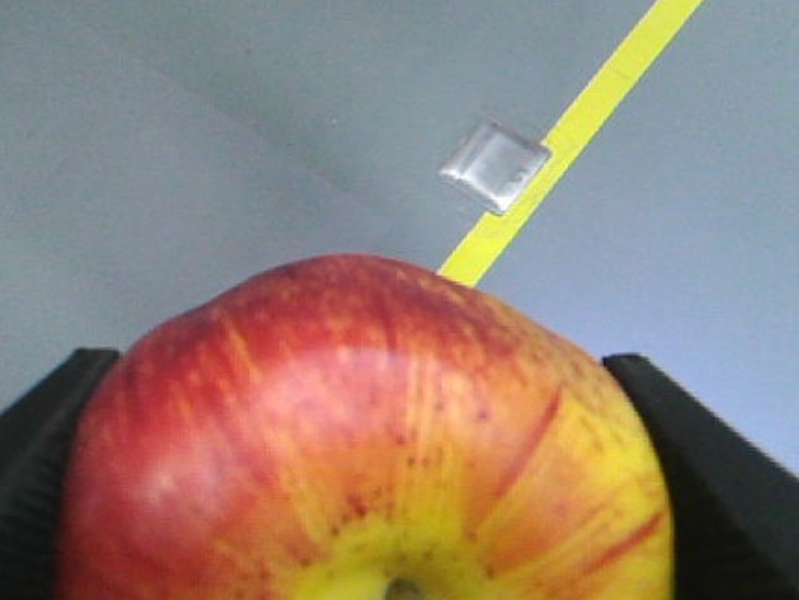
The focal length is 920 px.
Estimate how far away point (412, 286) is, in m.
0.107
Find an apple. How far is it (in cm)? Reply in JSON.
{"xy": [349, 464], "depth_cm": 9.0}
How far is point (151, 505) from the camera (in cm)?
8.9
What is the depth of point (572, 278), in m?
1.156
